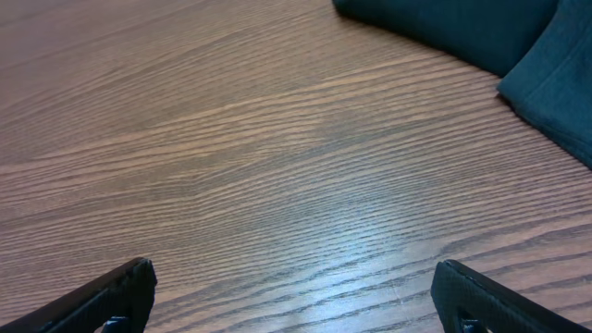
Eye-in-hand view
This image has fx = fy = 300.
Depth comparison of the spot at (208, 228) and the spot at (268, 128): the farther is the spot at (268, 128).
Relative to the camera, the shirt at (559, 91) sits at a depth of 0.194 m.
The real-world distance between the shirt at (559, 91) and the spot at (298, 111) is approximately 0.183 m.
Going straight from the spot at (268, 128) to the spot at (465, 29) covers 0.180 m.
